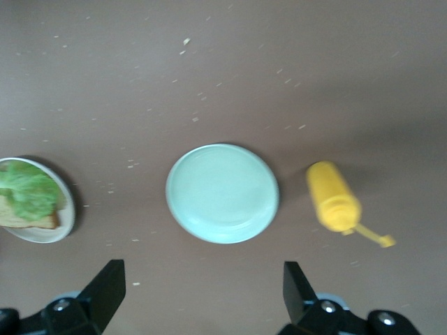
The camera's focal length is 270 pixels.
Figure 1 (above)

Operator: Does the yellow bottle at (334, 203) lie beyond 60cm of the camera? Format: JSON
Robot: {"estimate": false}
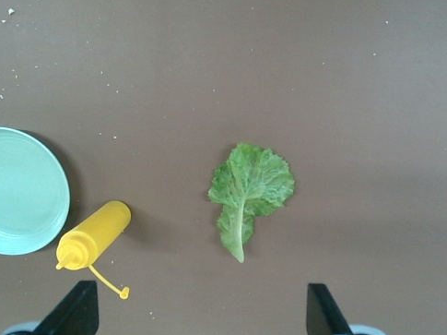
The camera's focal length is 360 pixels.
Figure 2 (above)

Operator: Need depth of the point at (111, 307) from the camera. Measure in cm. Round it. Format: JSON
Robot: {"estimate_cm": 59}
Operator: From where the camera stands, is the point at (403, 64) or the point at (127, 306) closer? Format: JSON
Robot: {"estimate": "point at (403, 64)"}
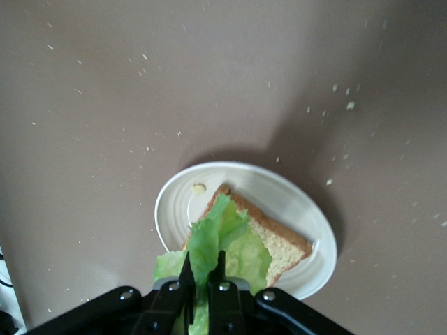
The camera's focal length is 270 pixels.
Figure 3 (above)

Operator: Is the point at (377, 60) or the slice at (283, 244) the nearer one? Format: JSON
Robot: {"estimate": "point at (377, 60)"}
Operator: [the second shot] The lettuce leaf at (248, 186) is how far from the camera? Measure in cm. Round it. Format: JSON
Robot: {"estimate_cm": 52}
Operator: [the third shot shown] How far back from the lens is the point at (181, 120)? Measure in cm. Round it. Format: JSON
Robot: {"estimate_cm": 26}
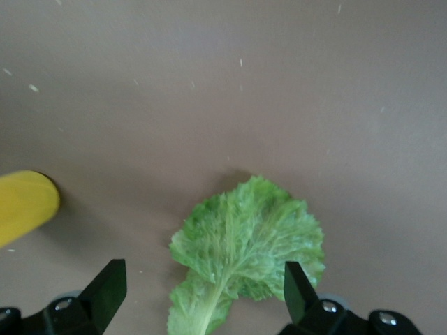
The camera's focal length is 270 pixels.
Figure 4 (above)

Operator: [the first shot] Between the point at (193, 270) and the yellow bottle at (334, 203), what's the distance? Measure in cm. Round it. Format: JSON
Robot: {"estimate_cm": 37}
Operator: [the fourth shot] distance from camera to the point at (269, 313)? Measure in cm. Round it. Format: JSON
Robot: {"estimate_cm": 25}
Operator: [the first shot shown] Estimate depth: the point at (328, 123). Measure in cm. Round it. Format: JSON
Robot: {"estimate_cm": 43}
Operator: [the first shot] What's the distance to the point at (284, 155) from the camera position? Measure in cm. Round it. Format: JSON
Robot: {"estimate_cm": 46}
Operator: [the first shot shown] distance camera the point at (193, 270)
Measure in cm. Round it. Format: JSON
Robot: {"estimate_cm": 59}
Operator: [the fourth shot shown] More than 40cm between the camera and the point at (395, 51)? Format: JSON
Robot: {"estimate": false}
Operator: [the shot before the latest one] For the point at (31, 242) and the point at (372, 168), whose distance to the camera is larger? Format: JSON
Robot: {"estimate": "point at (31, 242)"}
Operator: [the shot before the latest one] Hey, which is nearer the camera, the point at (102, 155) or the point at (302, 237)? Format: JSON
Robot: {"estimate": "point at (302, 237)"}
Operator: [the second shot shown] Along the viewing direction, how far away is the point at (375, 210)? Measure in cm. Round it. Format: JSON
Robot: {"estimate_cm": 54}
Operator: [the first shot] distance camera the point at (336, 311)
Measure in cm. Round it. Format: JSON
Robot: {"estimate_cm": 10}
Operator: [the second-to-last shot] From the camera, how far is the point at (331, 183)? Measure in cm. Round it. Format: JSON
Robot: {"estimate_cm": 24}
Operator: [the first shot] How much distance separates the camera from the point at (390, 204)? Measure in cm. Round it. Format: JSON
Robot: {"estimate_cm": 47}
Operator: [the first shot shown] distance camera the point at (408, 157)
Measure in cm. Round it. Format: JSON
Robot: {"estimate_cm": 43}
